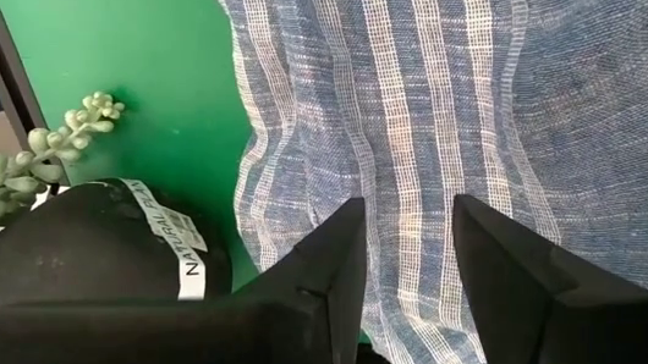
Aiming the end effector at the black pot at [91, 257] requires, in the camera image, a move down.
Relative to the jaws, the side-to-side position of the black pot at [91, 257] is 110 mm to the left.
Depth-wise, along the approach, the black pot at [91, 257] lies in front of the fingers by 21 mm.
